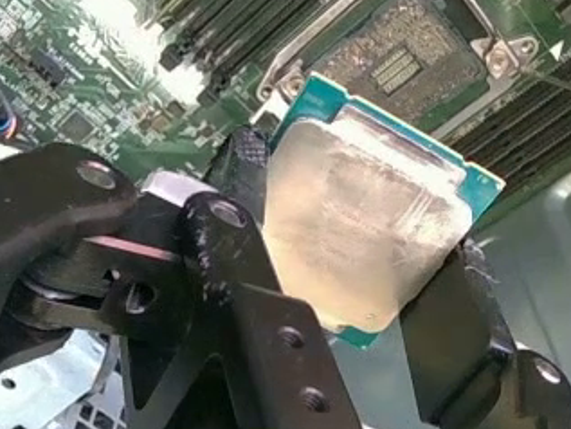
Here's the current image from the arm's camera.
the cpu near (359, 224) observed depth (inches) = 5.6
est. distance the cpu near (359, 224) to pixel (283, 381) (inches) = 2.7
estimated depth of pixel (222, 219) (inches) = 4.4
